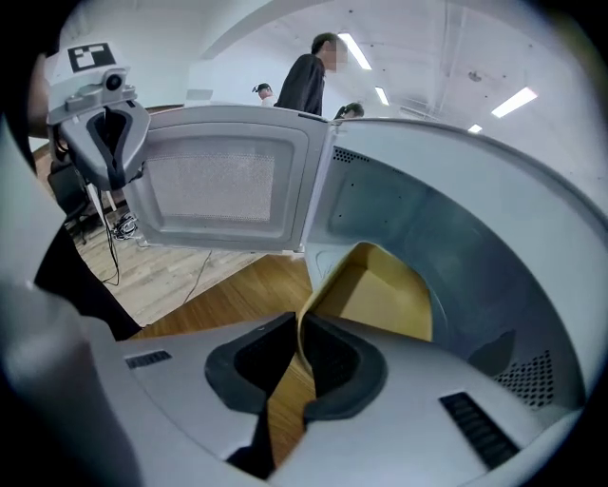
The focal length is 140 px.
depth reading for the yellow container:
17 centimetres
